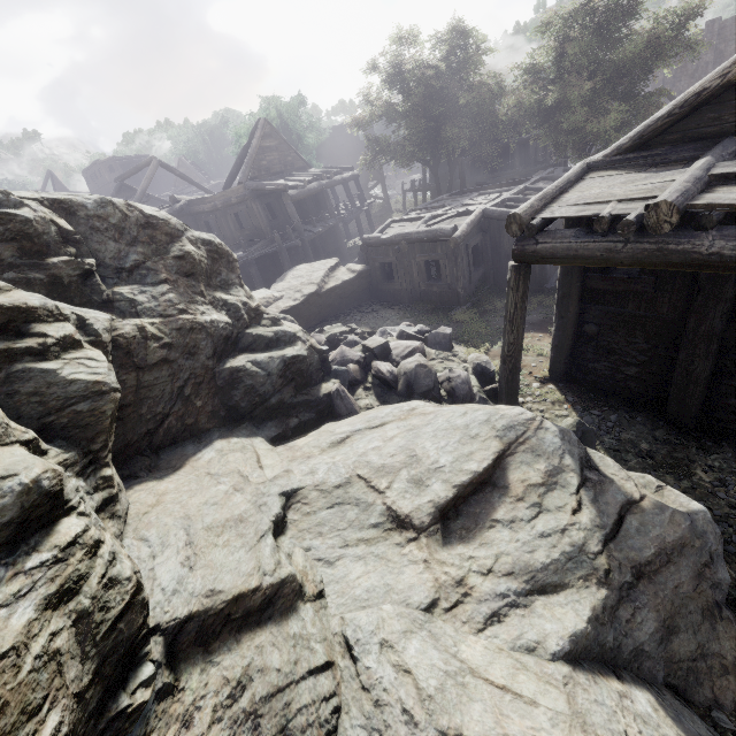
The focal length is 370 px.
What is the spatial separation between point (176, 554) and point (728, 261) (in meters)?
7.32

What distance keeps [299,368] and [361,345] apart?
3.22 metres

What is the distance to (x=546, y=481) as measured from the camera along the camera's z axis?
5.23m

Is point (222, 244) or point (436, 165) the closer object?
point (222, 244)

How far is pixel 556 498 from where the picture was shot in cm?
506

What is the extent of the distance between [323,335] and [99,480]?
9123 mm

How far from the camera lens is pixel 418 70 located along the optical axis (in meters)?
23.6

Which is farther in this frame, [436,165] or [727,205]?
[436,165]

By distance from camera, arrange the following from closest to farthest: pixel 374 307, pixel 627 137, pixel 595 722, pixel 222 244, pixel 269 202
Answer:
pixel 595 722 < pixel 627 137 < pixel 222 244 < pixel 374 307 < pixel 269 202

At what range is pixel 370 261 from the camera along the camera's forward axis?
1653 centimetres

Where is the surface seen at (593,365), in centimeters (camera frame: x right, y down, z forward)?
(540, -7, 879)

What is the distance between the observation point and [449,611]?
4.13m

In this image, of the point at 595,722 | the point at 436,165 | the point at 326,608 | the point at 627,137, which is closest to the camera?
the point at 595,722

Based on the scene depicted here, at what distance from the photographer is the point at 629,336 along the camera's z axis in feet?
25.8

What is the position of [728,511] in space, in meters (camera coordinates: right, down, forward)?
(5.76, 2.29, 5.88)

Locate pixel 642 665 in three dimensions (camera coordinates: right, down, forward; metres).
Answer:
(3.13, 3.39, 4.20)

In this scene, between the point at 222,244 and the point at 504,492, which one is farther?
the point at 222,244

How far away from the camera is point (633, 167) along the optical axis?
6660 mm

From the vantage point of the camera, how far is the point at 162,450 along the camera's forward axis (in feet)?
19.1

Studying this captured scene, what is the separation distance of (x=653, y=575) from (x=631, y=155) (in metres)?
6.89

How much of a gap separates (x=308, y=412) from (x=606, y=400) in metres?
6.72

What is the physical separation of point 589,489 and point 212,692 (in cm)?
496

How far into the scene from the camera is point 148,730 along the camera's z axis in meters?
2.82
